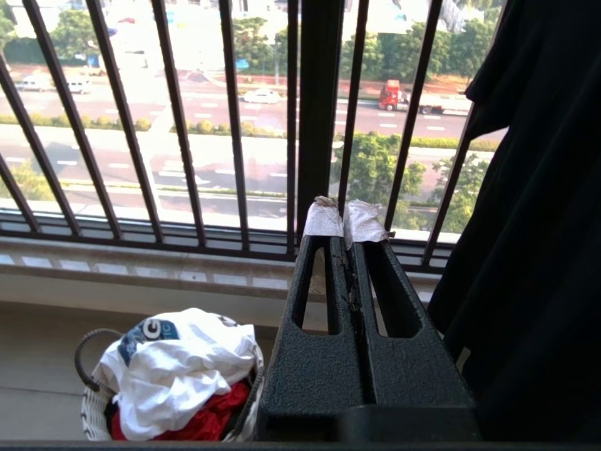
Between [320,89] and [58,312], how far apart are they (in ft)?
3.838

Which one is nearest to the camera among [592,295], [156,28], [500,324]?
[592,295]

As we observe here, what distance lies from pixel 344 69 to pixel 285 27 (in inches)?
5.85

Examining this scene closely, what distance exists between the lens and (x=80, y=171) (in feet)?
3.696

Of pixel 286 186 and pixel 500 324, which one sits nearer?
pixel 500 324

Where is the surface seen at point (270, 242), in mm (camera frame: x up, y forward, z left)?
(-51, 1224, 90)

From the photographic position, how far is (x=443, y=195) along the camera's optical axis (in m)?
1.023

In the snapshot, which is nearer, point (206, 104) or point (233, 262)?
point (206, 104)

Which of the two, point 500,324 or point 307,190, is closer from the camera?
point 500,324

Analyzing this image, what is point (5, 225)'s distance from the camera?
1255 mm

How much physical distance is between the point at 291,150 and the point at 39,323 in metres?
1.079

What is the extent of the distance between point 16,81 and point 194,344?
2.381ft

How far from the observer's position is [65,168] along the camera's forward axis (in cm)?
111.9

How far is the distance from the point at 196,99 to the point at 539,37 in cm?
70.5

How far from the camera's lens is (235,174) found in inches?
40.60

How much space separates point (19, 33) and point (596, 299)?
3.622 feet

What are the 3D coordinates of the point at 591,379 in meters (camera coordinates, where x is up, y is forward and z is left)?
(-0.157, 0.408, -0.297)

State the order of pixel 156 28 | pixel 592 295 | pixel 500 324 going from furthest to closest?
pixel 156 28
pixel 500 324
pixel 592 295

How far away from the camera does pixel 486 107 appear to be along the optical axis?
0.523 meters

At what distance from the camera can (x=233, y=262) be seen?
124.4cm

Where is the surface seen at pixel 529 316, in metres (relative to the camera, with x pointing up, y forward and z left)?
(-0.116, 0.512, -0.291)

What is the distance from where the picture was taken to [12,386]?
4.084ft

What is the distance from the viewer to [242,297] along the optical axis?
1.232m
